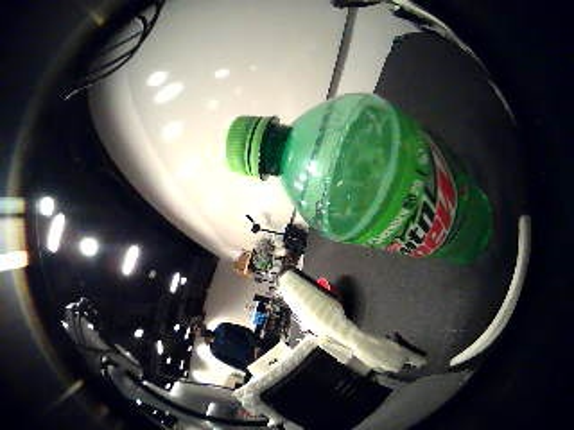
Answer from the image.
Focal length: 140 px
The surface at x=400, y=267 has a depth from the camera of 15.9 centimetres.
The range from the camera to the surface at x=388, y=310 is 14.6 centimetres.
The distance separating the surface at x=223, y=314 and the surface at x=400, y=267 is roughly 721.4 centimetres.
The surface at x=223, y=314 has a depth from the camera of 492.3 centimetres.
